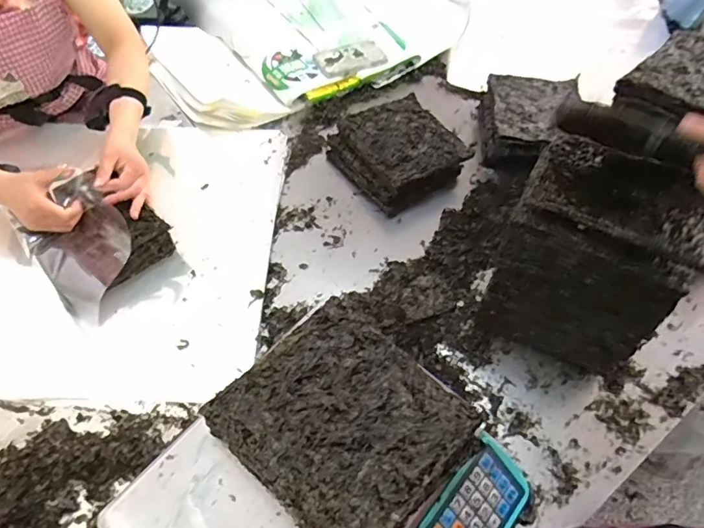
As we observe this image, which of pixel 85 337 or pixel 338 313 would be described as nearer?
pixel 338 313

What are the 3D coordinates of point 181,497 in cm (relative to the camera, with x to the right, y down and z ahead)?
(-16.2, 22.3, 45.6)

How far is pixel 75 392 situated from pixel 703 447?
1539 mm

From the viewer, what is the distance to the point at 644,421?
0.687m

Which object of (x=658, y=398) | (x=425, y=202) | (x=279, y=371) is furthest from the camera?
(x=425, y=202)

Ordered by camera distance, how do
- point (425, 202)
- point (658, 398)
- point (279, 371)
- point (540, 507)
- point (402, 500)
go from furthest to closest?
point (425, 202) → point (658, 398) → point (540, 507) → point (279, 371) → point (402, 500)

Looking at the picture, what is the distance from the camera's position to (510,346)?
0.738m

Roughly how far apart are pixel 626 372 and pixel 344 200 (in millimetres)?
547

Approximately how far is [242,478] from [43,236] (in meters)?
0.532

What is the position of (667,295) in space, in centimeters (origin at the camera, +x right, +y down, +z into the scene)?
(34.8, 3.5, 52.9)

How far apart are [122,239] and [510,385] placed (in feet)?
2.034

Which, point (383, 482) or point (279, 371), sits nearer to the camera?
point (383, 482)

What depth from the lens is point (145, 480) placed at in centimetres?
46.5

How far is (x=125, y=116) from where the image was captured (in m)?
0.822

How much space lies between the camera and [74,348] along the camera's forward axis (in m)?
0.725

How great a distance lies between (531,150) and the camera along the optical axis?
35.31 inches

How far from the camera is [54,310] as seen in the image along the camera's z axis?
0.769 m

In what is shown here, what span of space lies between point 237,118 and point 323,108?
0.606 ft

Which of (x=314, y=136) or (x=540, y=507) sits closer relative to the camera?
(x=540, y=507)

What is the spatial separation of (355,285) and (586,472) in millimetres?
427

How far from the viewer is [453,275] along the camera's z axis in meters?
0.790

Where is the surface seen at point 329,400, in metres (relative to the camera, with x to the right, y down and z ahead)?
(-0.021, 0.131, 0.460)

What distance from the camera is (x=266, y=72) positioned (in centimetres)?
102.9
